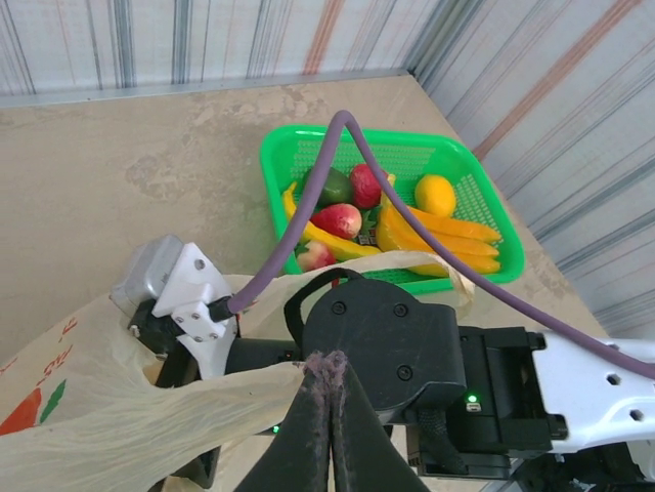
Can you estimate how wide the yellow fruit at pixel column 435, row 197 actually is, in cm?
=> around 6.6 centimeters
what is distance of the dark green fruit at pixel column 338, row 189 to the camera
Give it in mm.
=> around 580 millimeters
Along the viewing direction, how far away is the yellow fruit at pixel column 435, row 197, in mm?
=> around 649 millimeters
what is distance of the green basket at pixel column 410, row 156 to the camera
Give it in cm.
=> around 66.6 centimeters
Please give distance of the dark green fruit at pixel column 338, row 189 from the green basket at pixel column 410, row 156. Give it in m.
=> around 0.165 meters
